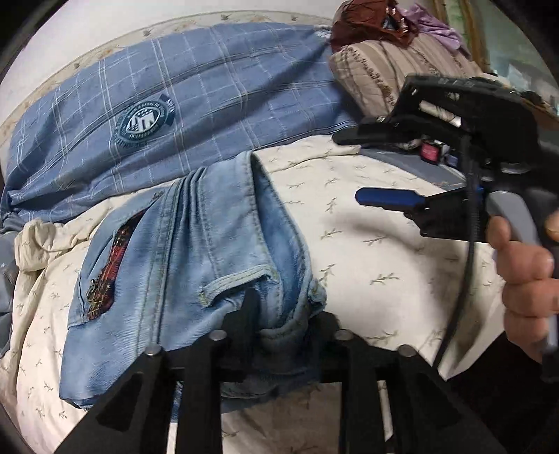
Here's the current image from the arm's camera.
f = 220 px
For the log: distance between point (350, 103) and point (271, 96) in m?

roughly 0.230 m

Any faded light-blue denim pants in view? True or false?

true

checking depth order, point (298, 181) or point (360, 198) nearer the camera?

Point (360, 198) is nearer the lens.

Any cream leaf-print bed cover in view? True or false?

true

